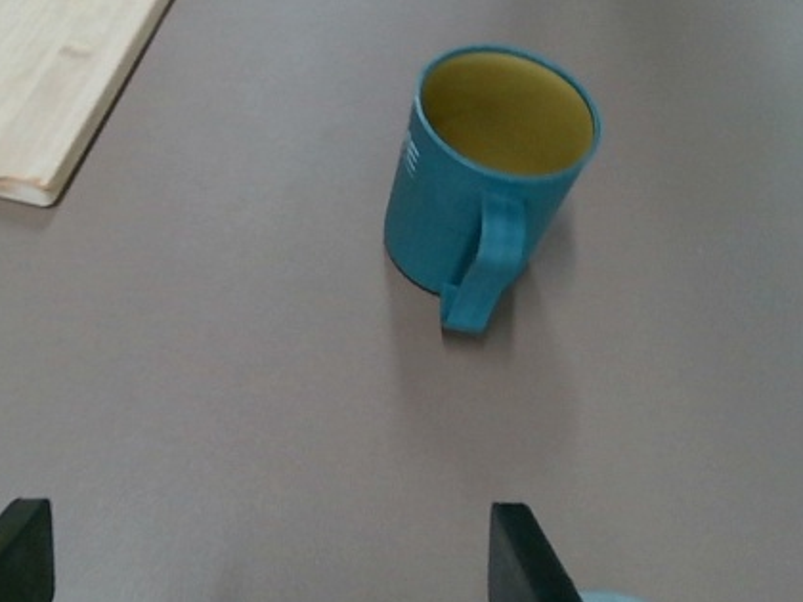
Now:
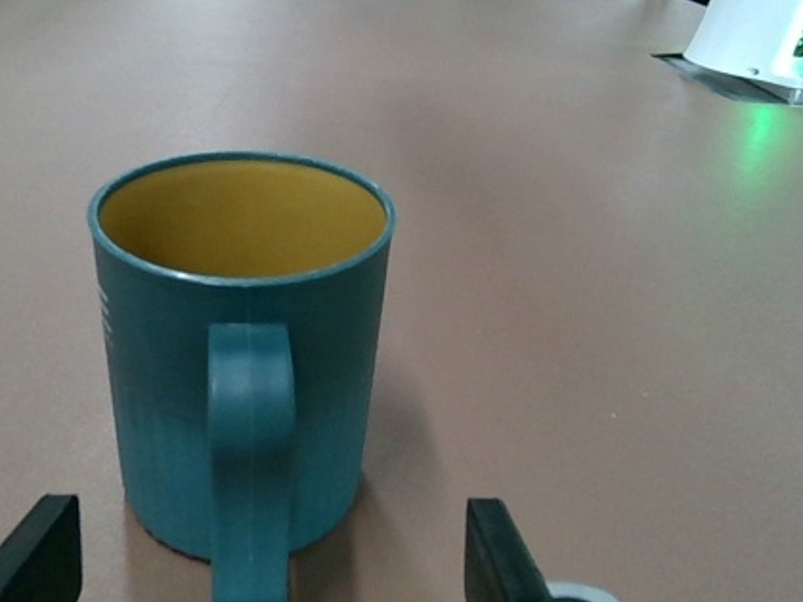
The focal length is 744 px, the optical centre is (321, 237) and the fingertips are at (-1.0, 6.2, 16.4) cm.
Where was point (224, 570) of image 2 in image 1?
[457, 307]
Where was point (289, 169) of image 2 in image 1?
[540, 67]
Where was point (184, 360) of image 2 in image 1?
[461, 206]
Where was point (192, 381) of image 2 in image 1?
[460, 214]
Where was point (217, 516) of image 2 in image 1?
[452, 276]
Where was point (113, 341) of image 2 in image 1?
[412, 176]
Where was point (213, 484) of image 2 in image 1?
[456, 264]
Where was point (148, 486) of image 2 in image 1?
[407, 248]
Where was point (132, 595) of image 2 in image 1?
[390, 300]
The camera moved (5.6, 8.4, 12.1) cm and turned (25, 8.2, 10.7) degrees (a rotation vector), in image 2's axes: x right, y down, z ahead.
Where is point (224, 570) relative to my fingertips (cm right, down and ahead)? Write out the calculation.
Same point in image 1: (457, 307)
Lens distortion: small
Corrected for the turn = (457, 307) rotated by (-25, -8.2, -10.7) degrees = (405, 645)
Shift in x = 405 - 224 = 181 px
Pixels from centre = 405 - 321 = 84 px
Depth = (focal length · move right - pixels from centre · move ahead) / shift = (744 · 5.6 - 84 · 12.1) / 181 = (4166.4 - 1016.4) / 181 = 3150 / 181 = 17.4 cm
Right of the camera = (x - centre x) · depth / focal length = (224 - 321) · 17.4 / 744 = -2.3 cm
Down from the camera = (y - centre y) · depth / focal length = (570 - 237) · 17.4 / 744 = 7.8 cm
Offset = (right, down, depth) - fingertips = (-2.3, 7.8, 17.4) - (-1.0, 6.2, 16.4) = (-1.3, 1.6, 1.0) cm
Between the fingers? maybe
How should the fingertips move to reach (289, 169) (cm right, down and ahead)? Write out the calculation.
Same point in image 1: (540, 67)
Lens distortion: small
Corrected for the turn = (540, 67) rotated by (-25, -8.2, -10.7) degrees = (422, 369)
Shift in y = 369 - 169 = 200 px
Pixels from centre = 369 - 237 = 132 px
Depth = (focal length · move down - pixels from centre · move ahead) / shift = (744 · 8.4 - 132 · 12.1) / 200 = (6249.6 - 1597.2) / 200 = 4652.4 / 200 = 23.3 cm
Right of the camera = (x - centre x) · depth / focal length = (289 - 321) · 23.3 / 744 = -1.0 cm
Down from the camera = (y - centre y) · depth / focal length = (169 - 237) · 23.3 / 744 = -2.1 cm
Offset = (right, down, depth) - fingertips = (-1.0, -2.1, 23.3) - (-1.0, 6.2, 16.4) = (0.0, -8.3, 6.9) cm
Between the fingers? no
